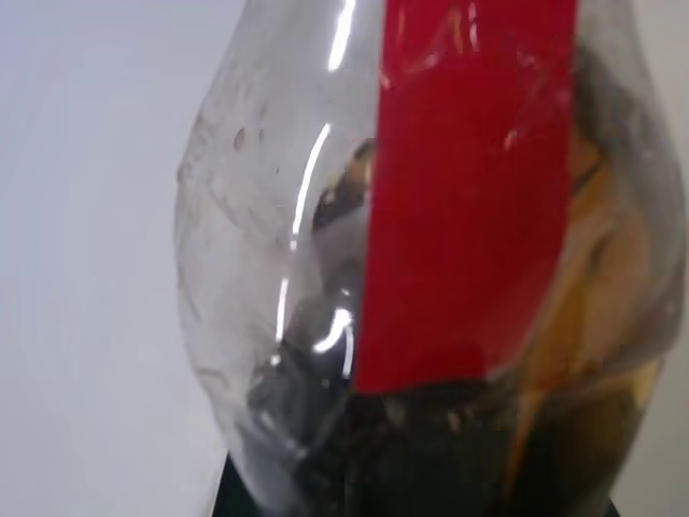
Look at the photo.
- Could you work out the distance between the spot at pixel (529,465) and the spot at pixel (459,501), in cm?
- about 3.9 centimeters
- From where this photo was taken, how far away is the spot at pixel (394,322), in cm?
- about 15.4 centimeters
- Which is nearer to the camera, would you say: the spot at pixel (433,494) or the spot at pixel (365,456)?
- the spot at pixel (365,456)
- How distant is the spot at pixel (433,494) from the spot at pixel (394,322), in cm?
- about 6.1 centimeters
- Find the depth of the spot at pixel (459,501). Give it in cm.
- about 10.9 centimeters
